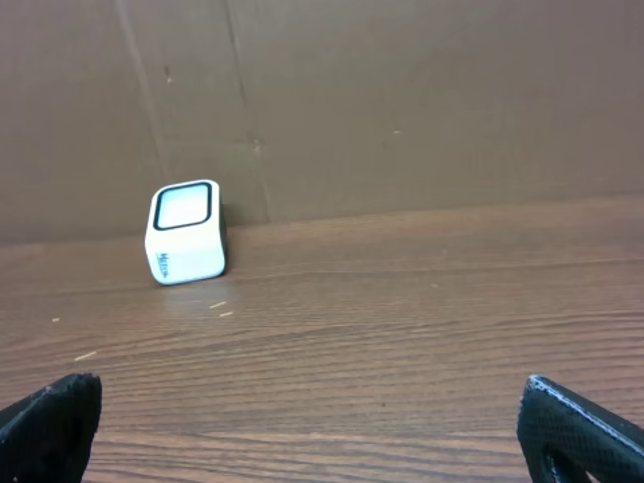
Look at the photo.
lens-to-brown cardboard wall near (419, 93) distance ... 0.554 metres
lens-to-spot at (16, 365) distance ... 0.421 metres
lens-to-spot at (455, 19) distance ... 0.513 metres
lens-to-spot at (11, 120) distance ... 0.635 metres
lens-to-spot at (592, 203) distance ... 0.567 metres
